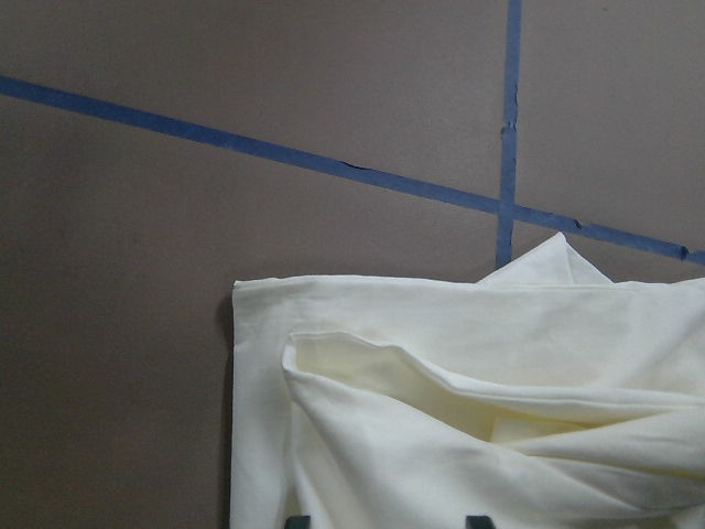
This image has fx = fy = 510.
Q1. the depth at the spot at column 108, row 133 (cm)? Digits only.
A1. 26.7

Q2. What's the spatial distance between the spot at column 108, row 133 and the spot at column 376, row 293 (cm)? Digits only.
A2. 16.2

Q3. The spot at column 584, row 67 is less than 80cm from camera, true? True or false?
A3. true

